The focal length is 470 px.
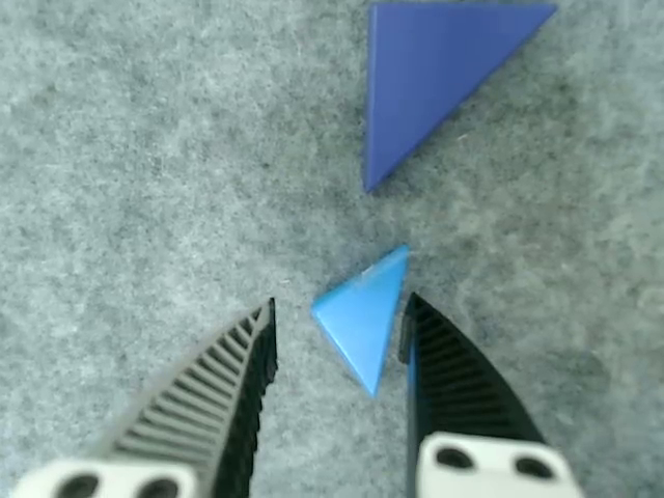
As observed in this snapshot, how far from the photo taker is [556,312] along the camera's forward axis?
14.8 centimetres

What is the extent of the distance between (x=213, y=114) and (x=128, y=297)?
0.204ft

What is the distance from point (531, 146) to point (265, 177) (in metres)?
0.08

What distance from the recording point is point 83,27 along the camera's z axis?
0.13m

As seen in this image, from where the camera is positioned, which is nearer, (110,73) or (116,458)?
(116,458)

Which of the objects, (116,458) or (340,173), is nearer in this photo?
(116,458)

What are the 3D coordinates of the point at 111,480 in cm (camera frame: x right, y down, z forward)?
(-3.1, 3.2, 6.6)

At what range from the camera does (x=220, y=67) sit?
134 millimetres

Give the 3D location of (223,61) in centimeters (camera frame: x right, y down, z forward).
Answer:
(-3.0, -5.4, 13.4)

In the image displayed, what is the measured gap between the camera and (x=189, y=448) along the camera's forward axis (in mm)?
76

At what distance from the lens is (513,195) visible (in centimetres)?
14.0

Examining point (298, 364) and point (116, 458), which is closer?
point (116, 458)

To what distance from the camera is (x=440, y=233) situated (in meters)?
0.14

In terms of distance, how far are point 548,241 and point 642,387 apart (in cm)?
6.1

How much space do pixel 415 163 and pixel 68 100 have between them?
0.10 meters

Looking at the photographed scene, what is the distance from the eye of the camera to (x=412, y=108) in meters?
0.13

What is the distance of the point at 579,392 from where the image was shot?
0.15 meters

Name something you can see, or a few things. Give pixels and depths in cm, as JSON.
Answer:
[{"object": "light blue triangle", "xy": [363, 317], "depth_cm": 14.0}, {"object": "dark blue triangle", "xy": [426, 73], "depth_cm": 12.4}]
